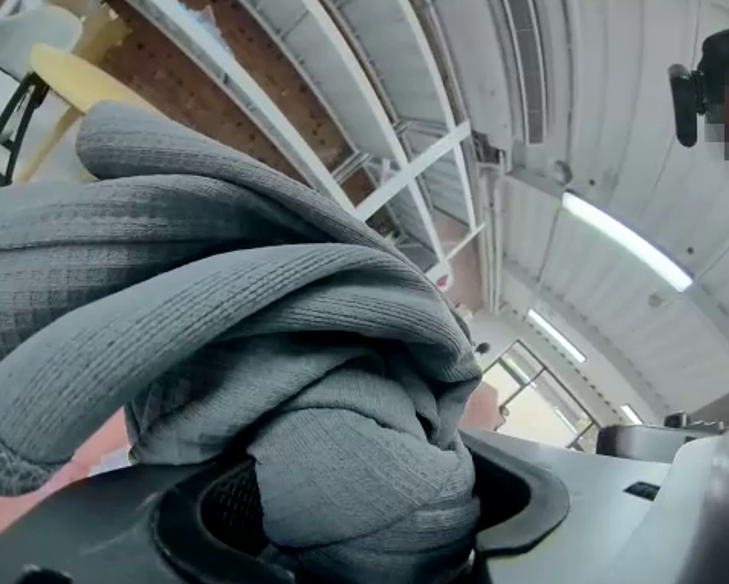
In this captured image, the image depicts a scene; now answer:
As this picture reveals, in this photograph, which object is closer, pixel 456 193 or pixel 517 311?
pixel 456 193

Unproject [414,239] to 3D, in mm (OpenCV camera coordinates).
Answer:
(506, -536, 2297)

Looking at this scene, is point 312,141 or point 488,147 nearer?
point 312,141

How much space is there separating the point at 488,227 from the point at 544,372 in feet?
12.519

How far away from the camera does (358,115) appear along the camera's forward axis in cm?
118.5

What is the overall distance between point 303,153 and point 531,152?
2.237m

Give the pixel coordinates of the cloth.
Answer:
(220,311)

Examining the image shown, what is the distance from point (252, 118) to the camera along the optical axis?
1203 millimetres

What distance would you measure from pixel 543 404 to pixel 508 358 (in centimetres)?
132.8

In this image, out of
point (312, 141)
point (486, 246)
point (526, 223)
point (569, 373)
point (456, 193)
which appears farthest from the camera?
point (569, 373)

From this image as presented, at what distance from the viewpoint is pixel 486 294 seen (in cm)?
480.2

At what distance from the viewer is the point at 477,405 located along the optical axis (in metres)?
0.457

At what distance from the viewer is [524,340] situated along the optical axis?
15.209ft

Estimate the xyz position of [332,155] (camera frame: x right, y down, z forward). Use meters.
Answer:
(-0.238, -1.052, 1.650)

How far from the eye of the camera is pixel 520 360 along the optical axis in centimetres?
458.9

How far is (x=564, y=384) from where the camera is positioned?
12.723ft

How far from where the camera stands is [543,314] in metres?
3.367

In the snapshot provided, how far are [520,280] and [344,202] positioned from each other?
11.531ft
